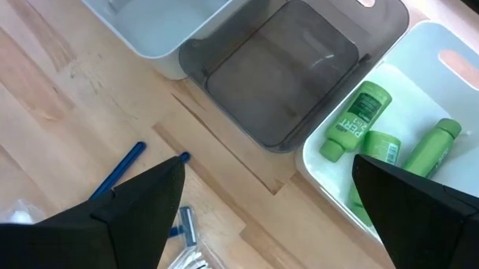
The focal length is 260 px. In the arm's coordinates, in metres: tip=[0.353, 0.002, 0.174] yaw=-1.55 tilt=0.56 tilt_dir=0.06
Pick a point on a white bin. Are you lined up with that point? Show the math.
White bin: at (473, 120)
Going straight down, the gripper lands at: (264, 175)
Offset right in the picture ≈ 0.226 m
Offset up in the picture ≈ 0.058 m
Picture right, in the arm's axes = (cos(yaw), sin(yaw)) = (cos(-1.55), sin(-1.55)) = (0.021, -1.000)
Picture up, in the arm's axes = (-sin(yaw), cos(yaw)) = (1.000, 0.021)
Move = offset right × picture right + offset up × picture up = 0.226 × (0.021, -1.000) + 0.058 × (1.000, 0.021) = (0.063, -0.225) m
Goal = tip + move = (0.353, 0.002) + (0.063, -0.225) = (0.416, -0.223) m
Distance to move = √(0.063² + (-0.225)²) = 0.234 m
Lined up (within 0.02 m)? 0.234 ≥ 0.02, so no
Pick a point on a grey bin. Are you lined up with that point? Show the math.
Grey bin: at (291, 64)
Going straight down, the gripper lands at: (264, 175)
Offset right in the picture ≈ 0.034 m
Offset up in the picture ≈ 0.132 m
Picture right, in the arm's axes = (cos(yaw), sin(yaw)) = (cos(-1.55), sin(-1.55)) = (0.021, -1.000)
Picture up, in the arm's axes = (-sin(yaw), cos(yaw)) = (1.000, 0.021)
Move = offset right × picture right + offset up × picture up = 0.034 × (0.021, -1.000) + 0.132 × (1.000, 0.021) = (0.133, -0.031) m
Goal = tip + move = (0.353, 0.002) + (0.133, -0.031) = (0.486, -0.029) m
Distance to move = √(0.133² + (-0.031)²) = 0.137 m
Lined up (within 0.02 m)? 0.137 ≥ 0.02, so no
